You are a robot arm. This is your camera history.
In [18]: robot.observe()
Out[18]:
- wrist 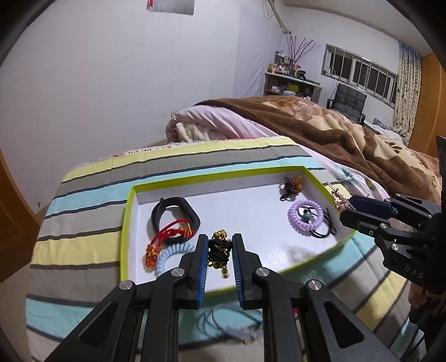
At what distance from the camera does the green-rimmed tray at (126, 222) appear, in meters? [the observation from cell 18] 0.170
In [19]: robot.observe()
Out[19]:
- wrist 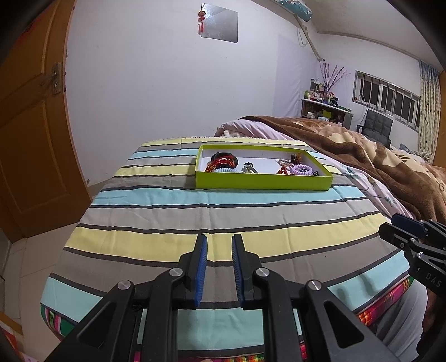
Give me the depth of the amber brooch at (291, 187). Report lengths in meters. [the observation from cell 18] 0.252
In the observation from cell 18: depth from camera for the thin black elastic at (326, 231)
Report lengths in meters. 0.211
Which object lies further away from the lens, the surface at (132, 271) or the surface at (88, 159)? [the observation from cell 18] surface at (88, 159)
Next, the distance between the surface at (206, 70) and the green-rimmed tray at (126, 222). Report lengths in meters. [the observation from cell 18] 1.552
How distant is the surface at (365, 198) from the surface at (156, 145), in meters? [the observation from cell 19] 0.604
